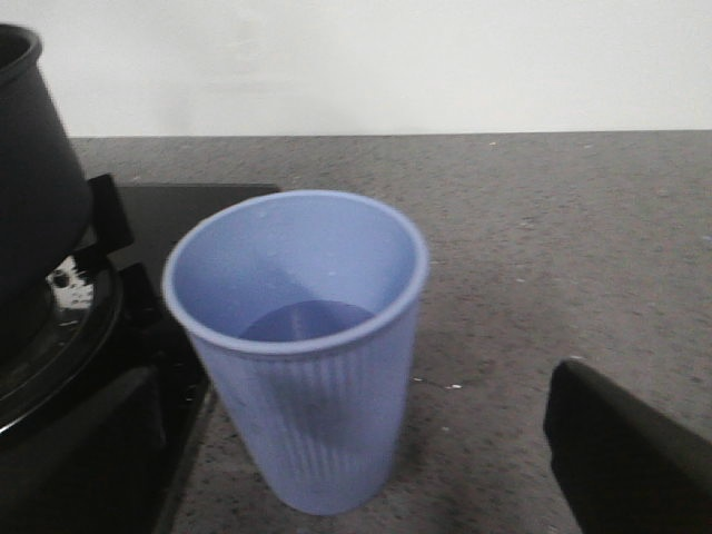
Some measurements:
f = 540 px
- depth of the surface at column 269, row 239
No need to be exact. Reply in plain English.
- Around 21 centimeters.
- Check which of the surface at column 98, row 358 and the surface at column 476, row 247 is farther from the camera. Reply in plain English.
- The more distant is the surface at column 476, row 247.
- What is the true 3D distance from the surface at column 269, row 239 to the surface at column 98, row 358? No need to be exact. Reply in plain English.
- My estimate is 13 centimeters.
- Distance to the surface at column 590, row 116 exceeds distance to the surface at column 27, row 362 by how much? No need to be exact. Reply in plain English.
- 22 centimeters behind.
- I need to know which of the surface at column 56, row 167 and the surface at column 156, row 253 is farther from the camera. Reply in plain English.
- the surface at column 156, row 253
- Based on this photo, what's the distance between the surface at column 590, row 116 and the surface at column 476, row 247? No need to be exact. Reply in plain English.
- approx 22 centimeters
